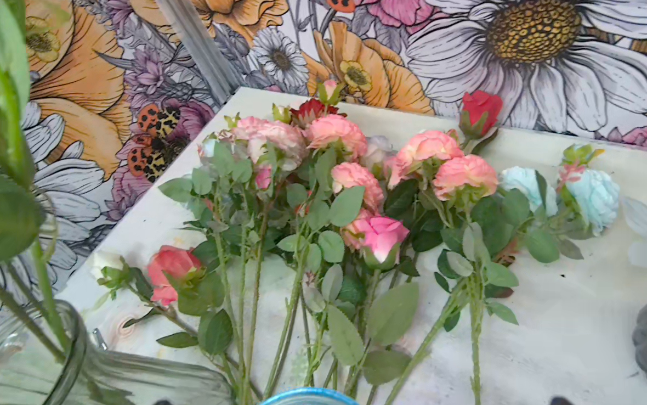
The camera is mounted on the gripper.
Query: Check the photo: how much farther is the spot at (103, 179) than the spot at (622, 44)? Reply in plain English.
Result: The difference in camera distance, the spot at (103, 179) minus the spot at (622, 44), is 347 mm.
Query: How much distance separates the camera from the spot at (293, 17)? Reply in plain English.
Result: The distance between the lens and the spot at (293, 17) is 613 mm.
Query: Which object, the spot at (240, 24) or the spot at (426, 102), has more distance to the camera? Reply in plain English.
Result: Between the spot at (240, 24) and the spot at (426, 102), the greater distance from the camera belongs to the spot at (240, 24).
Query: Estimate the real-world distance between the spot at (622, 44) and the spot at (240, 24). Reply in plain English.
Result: The straight-line distance between the spot at (622, 44) and the spot at (240, 24) is 599 mm.
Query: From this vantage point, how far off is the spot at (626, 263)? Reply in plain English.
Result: The spot at (626, 263) sits 354 mm from the camera.
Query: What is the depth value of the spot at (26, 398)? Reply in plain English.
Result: The camera depth at the spot at (26, 398) is 290 mm.
